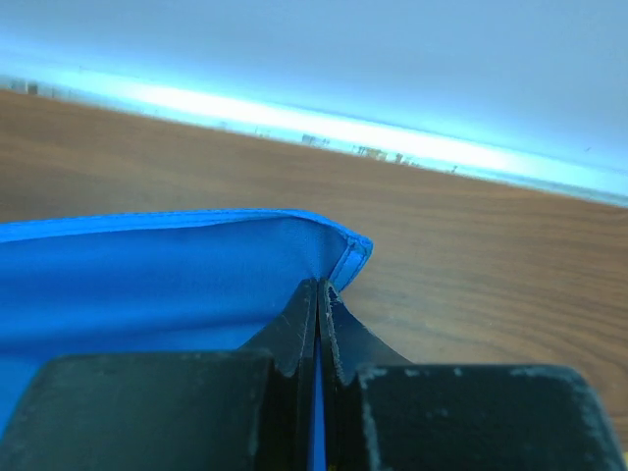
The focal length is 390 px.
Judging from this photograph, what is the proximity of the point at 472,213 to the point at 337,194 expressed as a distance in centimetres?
11.4

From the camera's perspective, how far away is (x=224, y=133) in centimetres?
33.3

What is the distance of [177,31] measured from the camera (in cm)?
29.3

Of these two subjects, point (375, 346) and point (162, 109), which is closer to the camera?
point (375, 346)

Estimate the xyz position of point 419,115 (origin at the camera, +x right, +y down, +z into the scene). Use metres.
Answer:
(0.084, -0.109, 0.333)

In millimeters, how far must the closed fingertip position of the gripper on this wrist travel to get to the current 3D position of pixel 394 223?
183

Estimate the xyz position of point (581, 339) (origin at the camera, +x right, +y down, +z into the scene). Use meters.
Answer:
(0.206, 0.077, 0.303)

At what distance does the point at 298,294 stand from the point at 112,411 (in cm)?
9.4

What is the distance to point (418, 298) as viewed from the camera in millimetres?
309

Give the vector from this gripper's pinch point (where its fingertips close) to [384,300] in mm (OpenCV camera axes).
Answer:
(51, 29, 160)

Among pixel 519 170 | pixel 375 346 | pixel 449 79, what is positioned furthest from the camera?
pixel 519 170

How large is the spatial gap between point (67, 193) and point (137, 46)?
0.14 metres

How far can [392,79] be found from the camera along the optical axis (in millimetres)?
303

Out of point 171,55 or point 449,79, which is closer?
point 449,79

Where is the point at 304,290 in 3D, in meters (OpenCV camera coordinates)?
(-0.006, 0.016, 0.128)

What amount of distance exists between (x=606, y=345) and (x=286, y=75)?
339mm

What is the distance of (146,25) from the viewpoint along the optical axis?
0.957 feet

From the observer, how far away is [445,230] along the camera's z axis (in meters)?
0.32

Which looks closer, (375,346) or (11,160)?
(375,346)

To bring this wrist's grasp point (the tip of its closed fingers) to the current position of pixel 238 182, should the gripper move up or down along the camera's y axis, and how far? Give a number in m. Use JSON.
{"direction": "up", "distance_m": 0.068}

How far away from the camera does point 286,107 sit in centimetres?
35.3

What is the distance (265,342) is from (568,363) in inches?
12.12

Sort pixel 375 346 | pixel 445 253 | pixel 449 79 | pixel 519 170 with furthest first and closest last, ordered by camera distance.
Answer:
pixel 519 170, pixel 445 253, pixel 449 79, pixel 375 346

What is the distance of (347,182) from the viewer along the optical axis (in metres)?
0.33

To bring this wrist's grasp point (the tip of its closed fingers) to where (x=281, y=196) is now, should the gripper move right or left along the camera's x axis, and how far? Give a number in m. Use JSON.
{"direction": "left", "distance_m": 0.033}

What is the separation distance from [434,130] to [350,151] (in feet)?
0.25

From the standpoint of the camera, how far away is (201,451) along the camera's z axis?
29 millimetres
